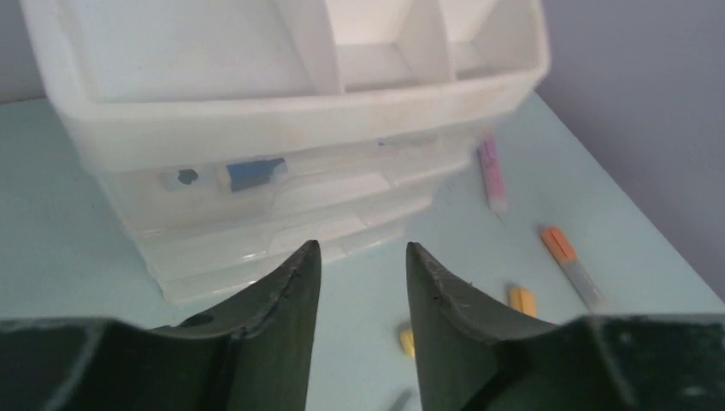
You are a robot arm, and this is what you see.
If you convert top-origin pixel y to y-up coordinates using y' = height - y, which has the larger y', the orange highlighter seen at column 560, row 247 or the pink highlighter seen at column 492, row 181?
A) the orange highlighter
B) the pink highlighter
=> B
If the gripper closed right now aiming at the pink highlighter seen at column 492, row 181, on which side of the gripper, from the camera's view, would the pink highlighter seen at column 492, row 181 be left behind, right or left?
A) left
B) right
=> B
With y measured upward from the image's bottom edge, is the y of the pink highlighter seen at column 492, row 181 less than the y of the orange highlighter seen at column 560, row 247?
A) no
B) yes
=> A
